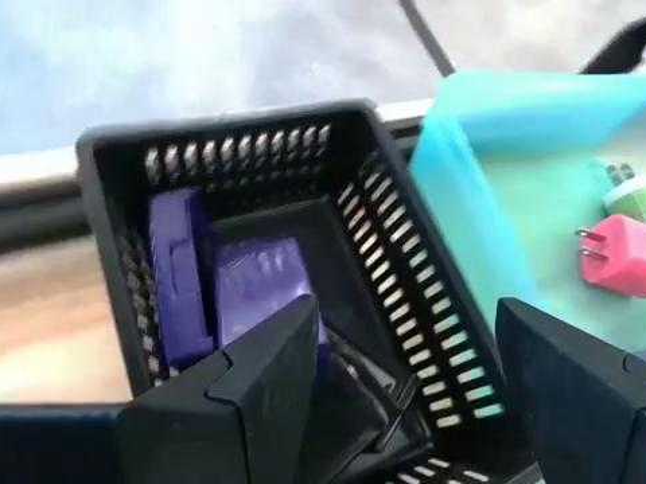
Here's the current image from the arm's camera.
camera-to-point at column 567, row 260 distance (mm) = 240
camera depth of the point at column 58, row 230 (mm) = 180
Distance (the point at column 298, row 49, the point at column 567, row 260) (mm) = 1165
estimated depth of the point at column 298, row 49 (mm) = 1242
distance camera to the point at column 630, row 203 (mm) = 247
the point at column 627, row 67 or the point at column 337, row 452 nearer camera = point at column 337, row 452
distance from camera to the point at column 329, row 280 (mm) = 203
